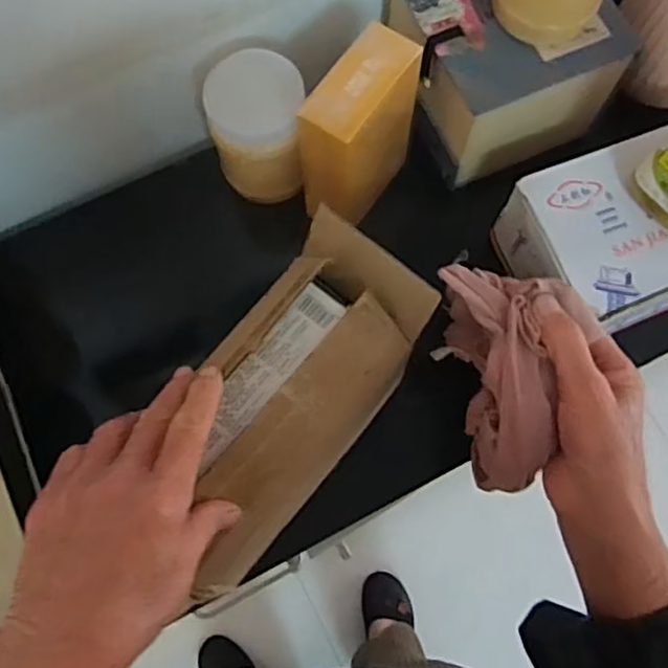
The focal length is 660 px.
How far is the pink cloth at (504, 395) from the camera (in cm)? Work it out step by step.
Endpoints: (488, 272), (493, 491)
Physical size ~ 13.1 cm
Size in the image = sqrt((493 - 488)**2 + (491 - 272)**2) = 219 px
Distance from the camera = focal length * physical size / size in the image = 660 * 13.1 / 219 = 39.5 cm
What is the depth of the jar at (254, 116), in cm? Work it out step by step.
Endpoints: (258, 47), (251, 201)
Physical size ~ 11.2 cm
Size in the image = sqrt((258 - 251)**2 + (201 - 47)**2) = 154 px
Distance from the camera = focal length * physical size / size in the image = 660 * 11.2 / 154 = 48.0 cm
